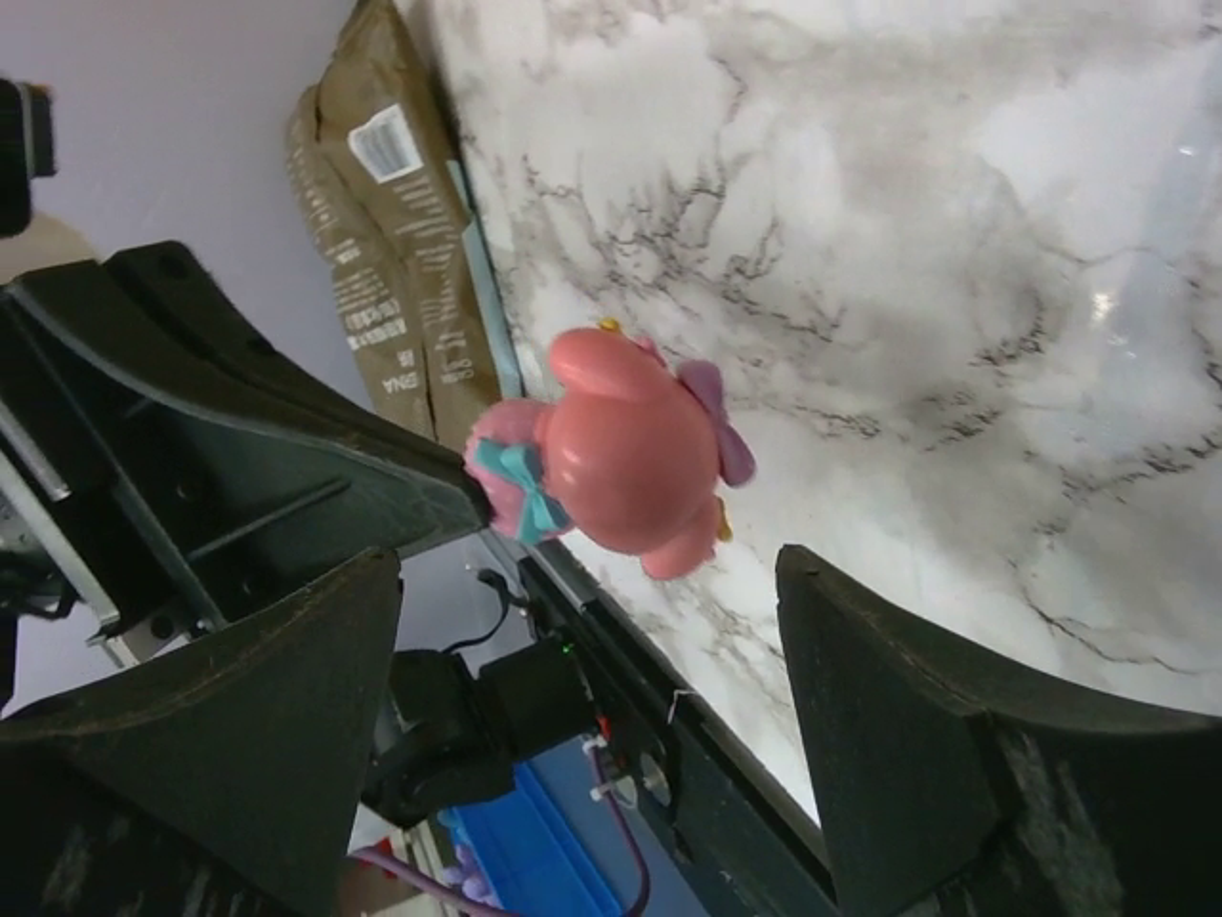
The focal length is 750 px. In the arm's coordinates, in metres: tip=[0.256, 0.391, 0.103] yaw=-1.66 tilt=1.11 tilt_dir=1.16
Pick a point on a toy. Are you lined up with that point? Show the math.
Toy: at (611, 459)
Where the gripper would land, going straight down: (664, 533)
Offset right in the picture ~ -0.008 m
Offset up in the picture ~ 0.016 m
Picture right, in the arm's axes = (cos(yaw), sin(yaw)) = (cos(-1.66), sin(-1.66)) = (-0.089, -0.996)
Picture up, in the arm's axes = (-sin(yaw), cos(yaw)) = (0.996, -0.089)
Move = offset right * picture right + offset up * picture up = -0.008 * (-0.089, -0.996) + 0.016 * (0.996, -0.089) = (0.017, 0.007) m
New position = tip + move = (0.256, 0.391) + (0.017, 0.007) = (0.273, 0.398) m
Distance to move = sqrt(0.017**2 + 0.007**2) = 0.018 m
Lined up (within 0.02 m)? 0.018 < 0.02, so yes
